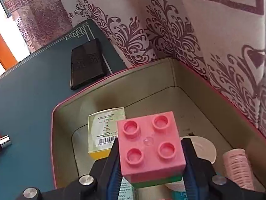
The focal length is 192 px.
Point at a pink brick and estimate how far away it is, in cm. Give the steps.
Pixel: (151, 147)
Edges: (120, 155), (181, 145)
Size in pixels = sqrt((181 - 120)**2 + (155 - 145)**2) = 62 px
Actual size ~ 3.3 cm
Depth = focal length * actual size / size in pixels = 192 * 3.3 / 62 = 10.2 cm
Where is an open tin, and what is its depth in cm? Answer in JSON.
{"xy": [56, 131], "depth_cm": 20.7}
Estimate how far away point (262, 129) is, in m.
0.136
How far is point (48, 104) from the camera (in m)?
0.341
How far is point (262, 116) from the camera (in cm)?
12.5
